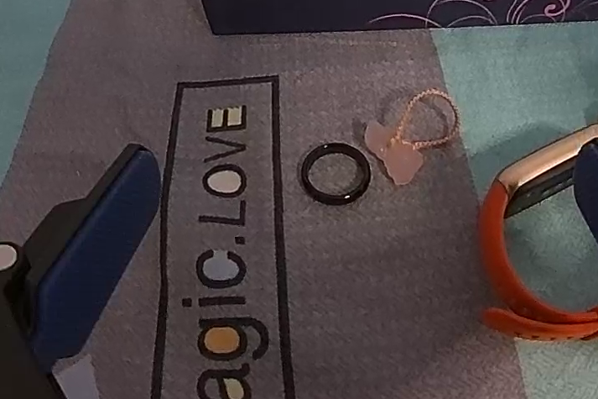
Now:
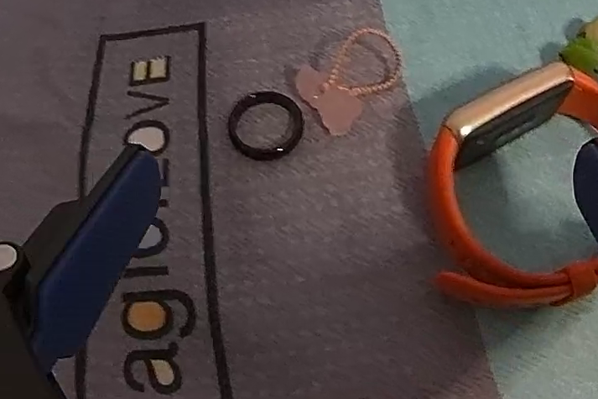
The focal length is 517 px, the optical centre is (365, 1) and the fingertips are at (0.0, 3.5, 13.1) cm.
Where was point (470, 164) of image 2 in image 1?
[517, 214]
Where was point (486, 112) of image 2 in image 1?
[535, 168]
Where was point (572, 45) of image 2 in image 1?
out of view
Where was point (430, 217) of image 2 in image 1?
[481, 261]
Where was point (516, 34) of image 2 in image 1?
[562, 96]
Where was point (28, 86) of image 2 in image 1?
[107, 127]
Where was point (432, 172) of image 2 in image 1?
[484, 220]
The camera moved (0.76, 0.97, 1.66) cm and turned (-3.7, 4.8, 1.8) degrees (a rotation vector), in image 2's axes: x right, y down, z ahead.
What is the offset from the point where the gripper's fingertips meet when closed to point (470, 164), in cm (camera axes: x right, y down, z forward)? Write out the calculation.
In image 1: (517, 214)
Lens distortion: too large to triangulate
Estimated depth: about 13.9 cm
Right of the camera: about 3.0 cm
Down from the camera: about 4.6 cm
From the fingertips = (right, down, depth) - fingertips = (3.0, 4.6, 13.9) - (0.0, 3.5, 13.1) = (3.0, 1.1, 0.8) cm
Between the fingers? maybe
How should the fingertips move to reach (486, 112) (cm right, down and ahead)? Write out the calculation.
In image 1: (535, 168)
Lens distortion: too large to triangulate
Estimated depth: about 12.7 cm
Right of the camera = (x - centre x) * depth / focal length = (486 - 365) * 12.7 / 517 = 3.0 cm
Down from the camera = (y - centre y) * depth / focal length = (112 - 1) * 12.7 / 517 = 2.7 cm
From the fingertips = (right, down, depth) - fingertips = (3.0, 2.7, 12.7) - (0.0, 3.5, 13.1) = (3.0, -0.8, -0.4) cm
Between the fingers? maybe
